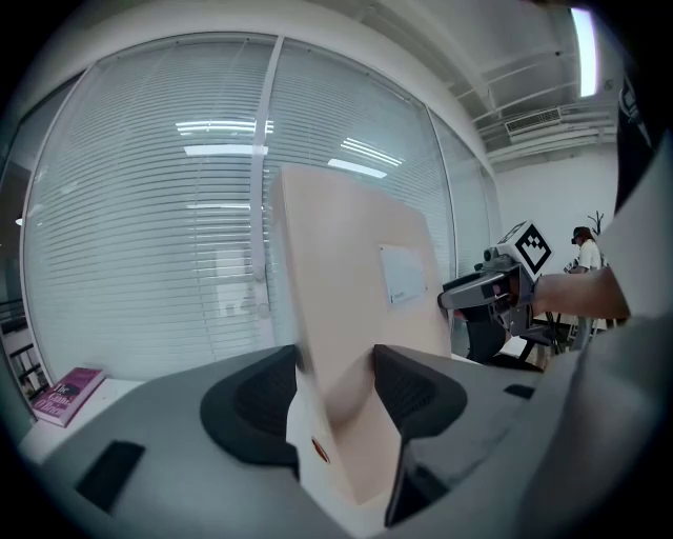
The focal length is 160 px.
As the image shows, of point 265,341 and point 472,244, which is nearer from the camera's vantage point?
point 265,341

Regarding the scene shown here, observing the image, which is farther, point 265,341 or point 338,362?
point 265,341

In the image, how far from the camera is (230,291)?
1.247 ft

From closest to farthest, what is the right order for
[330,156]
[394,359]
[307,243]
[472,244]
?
[394,359] < [307,243] < [330,156] < [472,244]

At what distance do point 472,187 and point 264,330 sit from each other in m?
1.936

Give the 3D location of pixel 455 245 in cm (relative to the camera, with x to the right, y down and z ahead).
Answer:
(77.7, -15.2, 88.9)

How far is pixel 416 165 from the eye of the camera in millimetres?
724

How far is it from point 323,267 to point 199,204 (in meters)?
0.461

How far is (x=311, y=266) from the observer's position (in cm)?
9.5

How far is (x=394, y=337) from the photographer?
0.375 ft

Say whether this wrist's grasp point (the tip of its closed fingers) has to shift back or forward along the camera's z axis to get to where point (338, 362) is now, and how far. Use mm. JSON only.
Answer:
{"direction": "back", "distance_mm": 19}

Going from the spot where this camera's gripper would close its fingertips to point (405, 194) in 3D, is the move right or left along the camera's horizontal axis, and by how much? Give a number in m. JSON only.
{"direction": "right", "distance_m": 0.316}

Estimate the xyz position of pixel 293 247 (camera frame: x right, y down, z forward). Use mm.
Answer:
(-25, -12, 91)

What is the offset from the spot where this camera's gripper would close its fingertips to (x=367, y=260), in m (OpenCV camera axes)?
(0.014, -0.060, 0.003)

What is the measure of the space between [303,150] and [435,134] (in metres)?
1.094

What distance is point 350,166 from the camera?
1.769ft

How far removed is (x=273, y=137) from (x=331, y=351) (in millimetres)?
607

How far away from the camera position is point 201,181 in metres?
0.325

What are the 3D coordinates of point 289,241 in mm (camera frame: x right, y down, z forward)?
(-28, -16, 91)

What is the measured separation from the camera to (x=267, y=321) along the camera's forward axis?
16.07 inches

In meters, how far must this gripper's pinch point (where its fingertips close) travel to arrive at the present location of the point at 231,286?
0.397

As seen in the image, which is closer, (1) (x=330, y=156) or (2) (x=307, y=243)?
(2) (x=307, y=243)

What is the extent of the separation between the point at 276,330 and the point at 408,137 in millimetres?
1128

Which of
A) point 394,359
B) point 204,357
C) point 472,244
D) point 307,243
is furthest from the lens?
point 472,244

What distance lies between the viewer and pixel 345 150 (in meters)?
0.527

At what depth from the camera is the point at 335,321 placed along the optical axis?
95 mm

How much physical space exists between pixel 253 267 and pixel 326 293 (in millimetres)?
361
